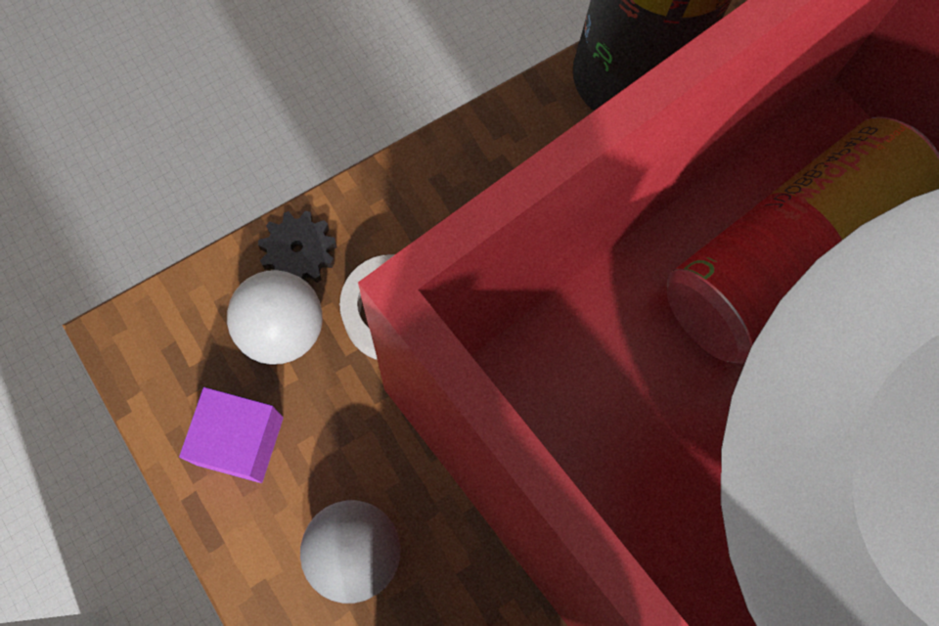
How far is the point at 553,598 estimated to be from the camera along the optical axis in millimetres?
390

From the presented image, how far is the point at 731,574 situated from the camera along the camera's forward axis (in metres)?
0.422

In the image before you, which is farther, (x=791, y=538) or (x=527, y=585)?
(x=527, y=585)

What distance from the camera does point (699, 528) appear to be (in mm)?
427

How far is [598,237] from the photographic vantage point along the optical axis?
410 mm

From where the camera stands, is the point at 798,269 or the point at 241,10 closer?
the point at 798,269

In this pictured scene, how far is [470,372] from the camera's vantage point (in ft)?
0.891

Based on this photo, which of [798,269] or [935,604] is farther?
[798,269]

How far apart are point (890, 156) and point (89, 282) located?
1.246m

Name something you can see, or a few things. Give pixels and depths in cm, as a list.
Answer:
- can (796, 233): 41.1 cm
- cube (232, 435): 40.1 cm

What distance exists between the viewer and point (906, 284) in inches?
11.92

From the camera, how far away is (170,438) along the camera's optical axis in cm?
43.1

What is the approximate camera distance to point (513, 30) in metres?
1.551

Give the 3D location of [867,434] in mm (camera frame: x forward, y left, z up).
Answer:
(310, -132, -41)

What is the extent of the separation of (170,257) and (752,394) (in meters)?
1.249

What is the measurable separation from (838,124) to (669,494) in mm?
215

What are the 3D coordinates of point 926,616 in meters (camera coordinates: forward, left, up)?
(0.303, -0.149, -0.099)

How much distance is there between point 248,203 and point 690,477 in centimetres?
113.8
